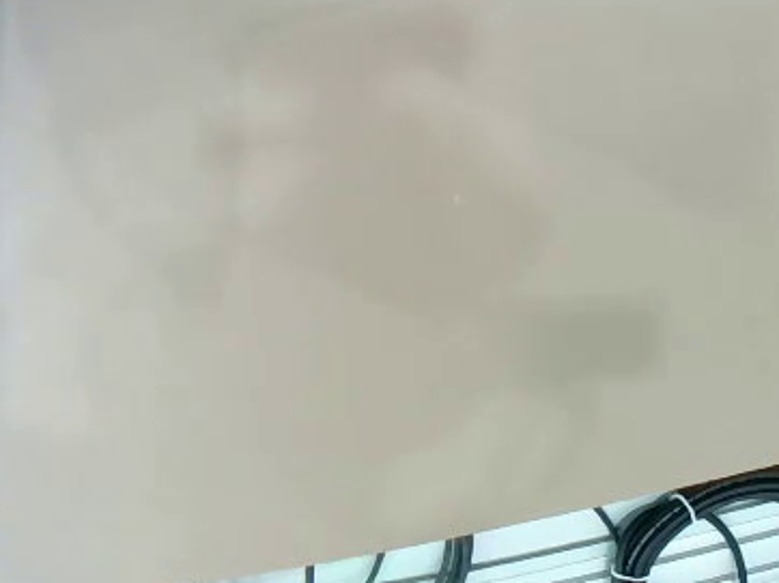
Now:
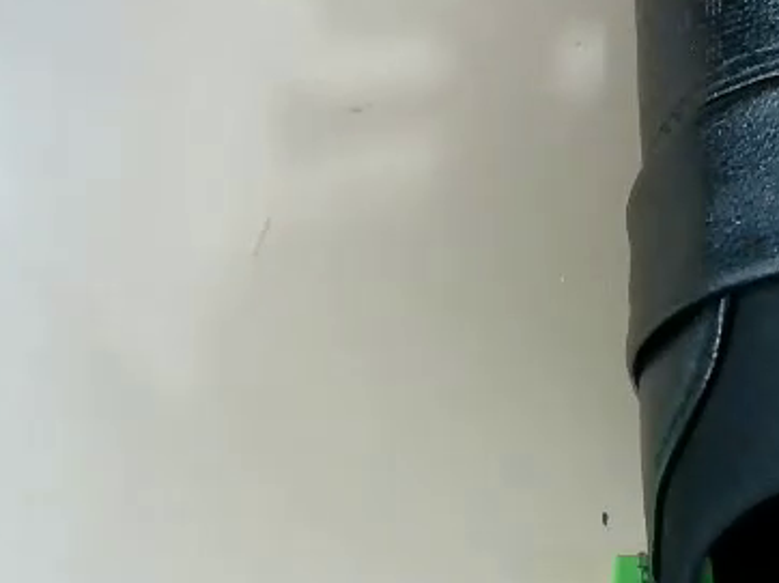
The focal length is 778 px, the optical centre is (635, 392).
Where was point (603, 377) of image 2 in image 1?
out of view
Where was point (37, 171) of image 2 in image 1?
[668, 104]
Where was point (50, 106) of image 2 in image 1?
[684, 63]
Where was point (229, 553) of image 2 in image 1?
[754, 372]
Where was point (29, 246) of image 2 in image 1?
[650, 155]
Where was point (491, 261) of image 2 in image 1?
out of view
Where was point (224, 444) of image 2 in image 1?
[774, 287]
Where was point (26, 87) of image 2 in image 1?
[664, 48]
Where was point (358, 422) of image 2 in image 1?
out of view
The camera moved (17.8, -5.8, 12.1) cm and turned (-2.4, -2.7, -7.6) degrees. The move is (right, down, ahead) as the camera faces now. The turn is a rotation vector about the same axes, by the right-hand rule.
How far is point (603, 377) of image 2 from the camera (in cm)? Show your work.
Match in image 1: out of view, so can't triangulate
Depth ≈ 17.5 cm
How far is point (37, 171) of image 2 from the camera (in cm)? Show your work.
Match in image 1: (668, 104)
Lens distortion: too large to triangulate
Depth ≈ 13.8 cm
